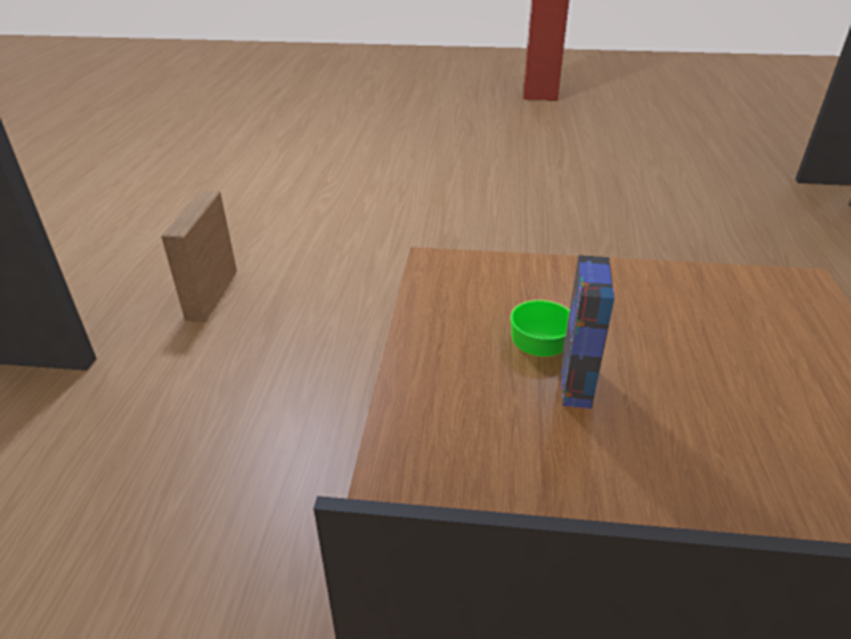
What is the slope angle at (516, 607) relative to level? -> approximately 90°
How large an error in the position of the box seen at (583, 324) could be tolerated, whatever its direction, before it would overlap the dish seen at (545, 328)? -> approximately 0.5 in
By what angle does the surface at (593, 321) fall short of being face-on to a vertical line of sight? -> approximately 90°
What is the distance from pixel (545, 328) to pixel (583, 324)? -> approximately 11.1 in
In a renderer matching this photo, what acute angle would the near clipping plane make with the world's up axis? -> approximately 37°
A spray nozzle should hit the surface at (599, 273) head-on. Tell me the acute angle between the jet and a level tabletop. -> approximately 90°
